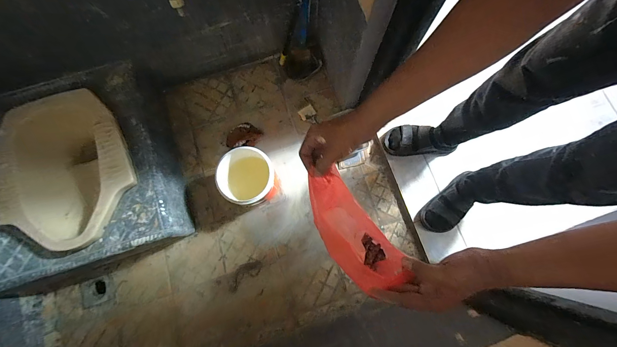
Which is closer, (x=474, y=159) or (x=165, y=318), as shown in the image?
(x=165, y=318)

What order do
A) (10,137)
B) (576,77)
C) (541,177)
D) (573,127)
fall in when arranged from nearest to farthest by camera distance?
(576,77)
(541,177)
(10,137)
(573,127)

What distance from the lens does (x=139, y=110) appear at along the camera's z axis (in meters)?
0.914

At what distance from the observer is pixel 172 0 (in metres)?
0.622

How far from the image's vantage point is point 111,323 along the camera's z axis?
0.900 m

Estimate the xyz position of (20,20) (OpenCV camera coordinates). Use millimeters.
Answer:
(-745, -397, 683)

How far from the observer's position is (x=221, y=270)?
950 millimetres

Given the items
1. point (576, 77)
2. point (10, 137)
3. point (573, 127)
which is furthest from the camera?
point (573, 127)

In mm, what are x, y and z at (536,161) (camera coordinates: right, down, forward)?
(547, -29, 633)

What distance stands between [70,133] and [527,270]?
3.795 feet

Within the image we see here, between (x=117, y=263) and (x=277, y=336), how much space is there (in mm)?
628

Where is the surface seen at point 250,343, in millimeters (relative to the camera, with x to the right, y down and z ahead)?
(-193, 567, 879)

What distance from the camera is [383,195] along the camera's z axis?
1008 millimetres

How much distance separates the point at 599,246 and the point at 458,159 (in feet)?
3.628

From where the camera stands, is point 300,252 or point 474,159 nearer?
point 300,252

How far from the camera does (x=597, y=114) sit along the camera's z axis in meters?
1.045

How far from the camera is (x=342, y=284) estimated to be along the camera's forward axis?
926 millimetres

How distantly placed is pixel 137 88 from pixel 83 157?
28.4cm

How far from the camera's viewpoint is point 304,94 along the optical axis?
109.7 centimetres

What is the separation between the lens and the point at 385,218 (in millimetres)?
991

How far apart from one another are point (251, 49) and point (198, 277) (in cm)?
87.8

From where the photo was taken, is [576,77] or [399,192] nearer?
[576,77]

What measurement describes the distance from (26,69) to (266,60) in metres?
0.749
